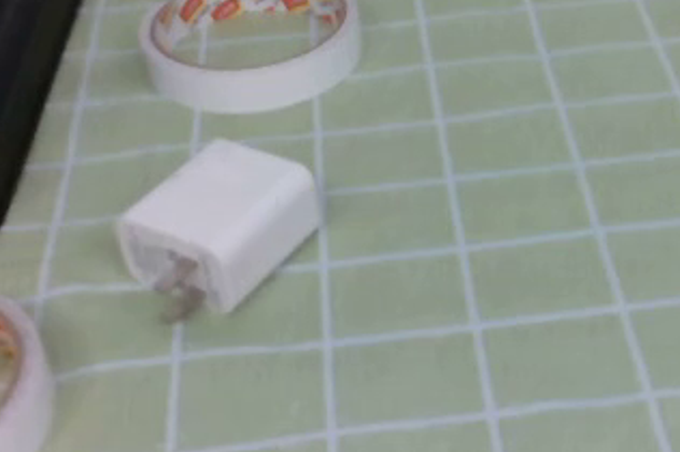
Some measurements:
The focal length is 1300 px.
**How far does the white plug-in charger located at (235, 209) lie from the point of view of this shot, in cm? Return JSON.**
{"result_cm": 40.3}

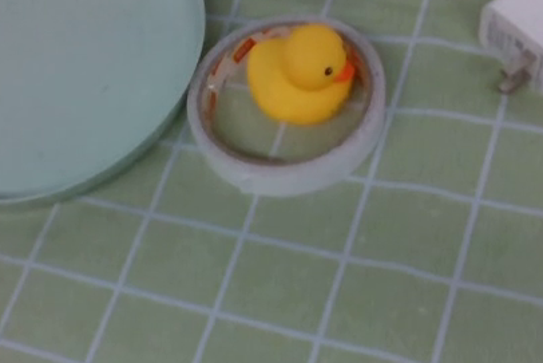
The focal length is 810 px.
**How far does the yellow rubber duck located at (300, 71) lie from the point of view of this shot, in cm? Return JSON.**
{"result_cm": 33.5}

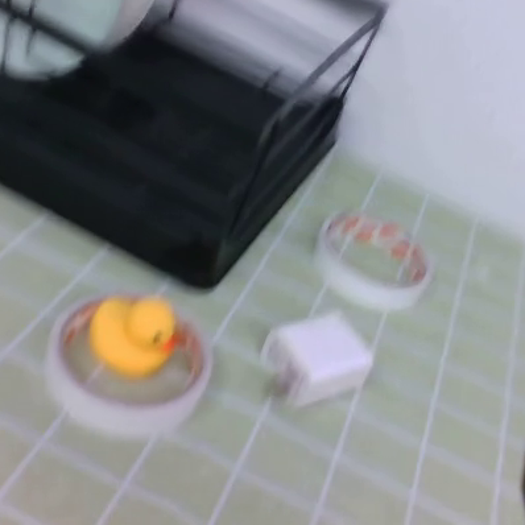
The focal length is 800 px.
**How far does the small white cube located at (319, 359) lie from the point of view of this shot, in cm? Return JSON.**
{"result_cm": 44.8}

